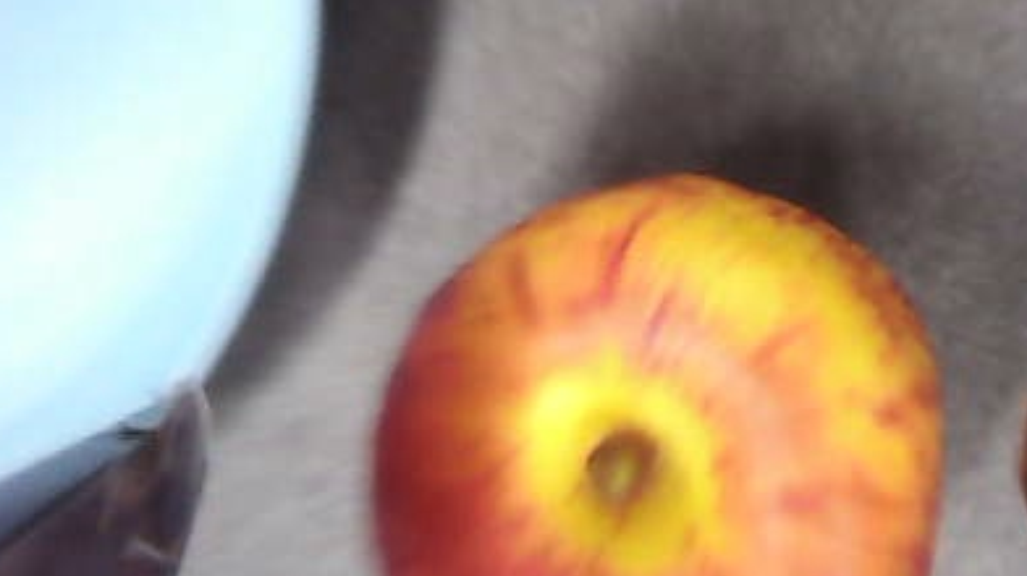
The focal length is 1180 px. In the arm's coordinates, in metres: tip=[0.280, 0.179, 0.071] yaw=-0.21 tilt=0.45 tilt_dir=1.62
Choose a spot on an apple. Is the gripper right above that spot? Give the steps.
Apple: pixel (658, 469)
Going straight down, the gripper lands at: (619, 423)
Offset right in the image: about 0.005 m
Offset up in the image: about -0.004 m
Image right, in the arm's axes = (cos(yaw), sin(yaw)) = (cos(-0.21), sin(-0.21)) = (0.978, -0.208)
Image up, in the arm's axes = (-sin(yaw), cos(yaw)) = (0.208, 0.978)
Move = offset right * image right + offset up * image up = 0.005 * (0.978, -0.208) + (-0.004) * (0.208, 0.978) = (0.004, -0.005) m
Goal = tip + move = (0.280, 0.179) + (0.004, -0.005) = (0.284, 0.174) m
Length of the move = sqrt(0.004^2 + (-0.005)^2) = 0.006 m
Lined up (within 0.02 m)? 0.006 < 0.02, so yes
